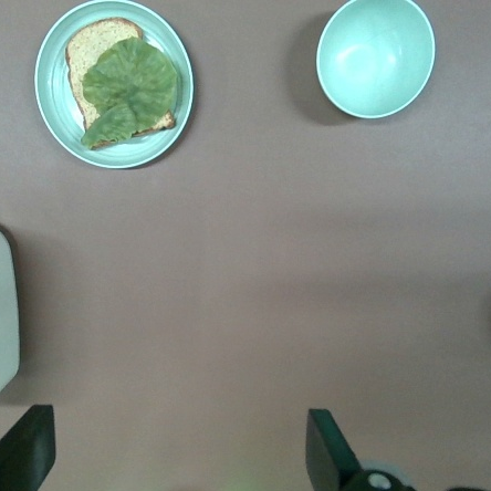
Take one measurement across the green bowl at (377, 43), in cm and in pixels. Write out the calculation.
True span ≈ 13.3 cm
Edge pixels: (316, 59), (434, 59)
Span in the image = 434 - 316 = 118 px
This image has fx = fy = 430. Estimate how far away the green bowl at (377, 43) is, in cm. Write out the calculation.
Distance = focal length · true span / span in the image = 430 · 13.3 / 118 = 48.5 cm
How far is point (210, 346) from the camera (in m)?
0.64
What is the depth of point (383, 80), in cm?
53.2
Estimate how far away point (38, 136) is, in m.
0.57
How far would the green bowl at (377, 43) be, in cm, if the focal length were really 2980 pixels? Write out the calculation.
Distance = focal length · true span / span in the image = 2980 · 13.3 / 118 = 335.9 cm
